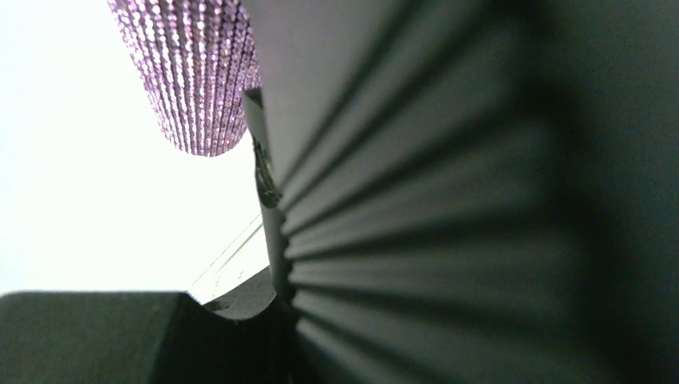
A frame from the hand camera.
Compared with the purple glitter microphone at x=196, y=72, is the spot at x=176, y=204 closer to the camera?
no
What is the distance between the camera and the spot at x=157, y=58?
Maybe 89 millimeters.
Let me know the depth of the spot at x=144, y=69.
Depth: 94 millimeters.
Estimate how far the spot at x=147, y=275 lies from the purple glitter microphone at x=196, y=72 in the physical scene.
Estimated: 264 millimeters.
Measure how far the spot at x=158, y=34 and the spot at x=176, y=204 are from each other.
It's about 234 millimeters.
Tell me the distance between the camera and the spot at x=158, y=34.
About 82 millimeters from the camera.
